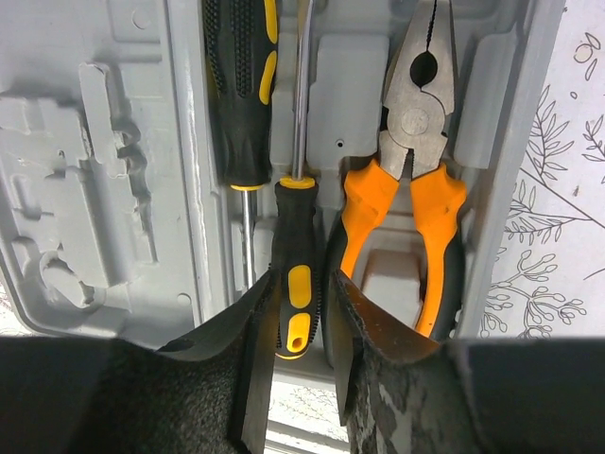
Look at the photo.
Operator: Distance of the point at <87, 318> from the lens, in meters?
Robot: Its depth is about 0.222 m.
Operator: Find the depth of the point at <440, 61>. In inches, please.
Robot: The camera is 4.8 in from the point at <440, 61>.
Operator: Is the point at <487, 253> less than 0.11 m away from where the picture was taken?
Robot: No.
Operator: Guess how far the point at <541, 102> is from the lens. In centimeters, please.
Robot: It's 13.9 cm away.
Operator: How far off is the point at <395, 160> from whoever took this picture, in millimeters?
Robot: 138 mm, roughly.
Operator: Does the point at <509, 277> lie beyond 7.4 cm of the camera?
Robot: Yes.
